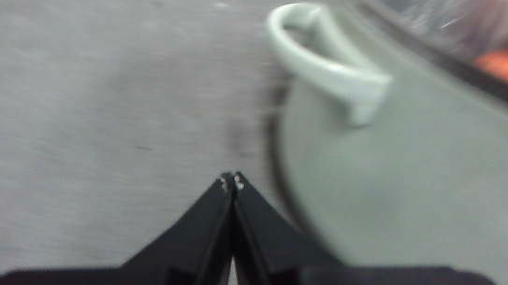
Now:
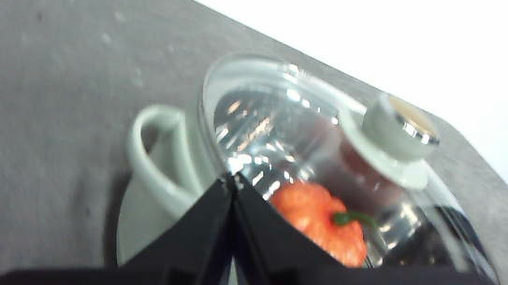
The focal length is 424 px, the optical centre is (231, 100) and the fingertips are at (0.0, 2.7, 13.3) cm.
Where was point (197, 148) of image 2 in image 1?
[352, 27]
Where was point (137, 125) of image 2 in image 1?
[275, 20]
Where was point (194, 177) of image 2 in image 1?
[356, 55]
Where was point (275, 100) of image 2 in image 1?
out of view
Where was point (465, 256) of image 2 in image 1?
out of view
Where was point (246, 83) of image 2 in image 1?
out of view
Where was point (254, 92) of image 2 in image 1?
out of view
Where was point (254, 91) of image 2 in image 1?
out of view
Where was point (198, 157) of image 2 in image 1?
[357, 35]
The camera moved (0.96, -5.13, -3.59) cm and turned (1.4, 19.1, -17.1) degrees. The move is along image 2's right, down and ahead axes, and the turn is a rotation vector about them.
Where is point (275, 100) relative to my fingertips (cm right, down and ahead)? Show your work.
Same point in image 1: out of view, so can't triangulate
Estimated depth ≈ 36.6 cm
Right of the camera = (x - centre x) * depth / focal length = (275 - 231) * 36.6 / 424 = 3.8 cm
Down from the camera = (y - centre y) * depth / focal length = (100 - 100) * 36.6 / 424 = 0.0 cm
Offset = (right, down, depth) - fingertips = (3.8, 0.0, 36.6) - (0.0, 2.7, 13.3) = (3.8, -2.7, 23.3) cm
Between the fingers? no
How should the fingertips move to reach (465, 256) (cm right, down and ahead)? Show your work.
Same point in image 1: out of view, so can't triangulate
Estimated depth ≈ 31.5 cm
Right of the camera = (x - centre x) * depth / focal length = (465 - 231) * 31.5 / 424 = 17.4 cm
Down from the camera = (y - centre y) * depth / focal length = (256 - 100) * 31.5 / 424 = 11.6 cm
Offset = (right, down, depth) - fingertips = (17.4, 11.6, 31.5) - (0.0, 2.7, 13.3) = (17.4, 8.9, 18.2) cm
Between the fingers? no
